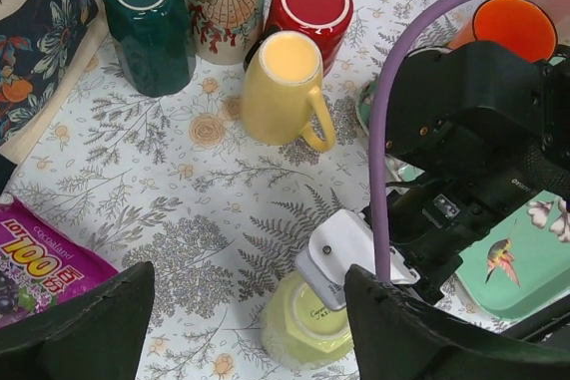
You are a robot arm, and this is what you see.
**Leave the rightmost of the two items and take the other. Which one gets taken, the orange mug @ column 511, row 22 or the red mug @ column 313, row 7?
a. the red mug b. the orange mug**
a

**Is the horizontal gap from the orange mug @ column 511, row 22 to the left edge bigger than half the image width?
a. yes b. no**
a

**Which side of the dark teal mug @ column 147, row 13, right or left in the camera view, faces away from the red mug @ column 313, row 7?
a. right b. left**
b

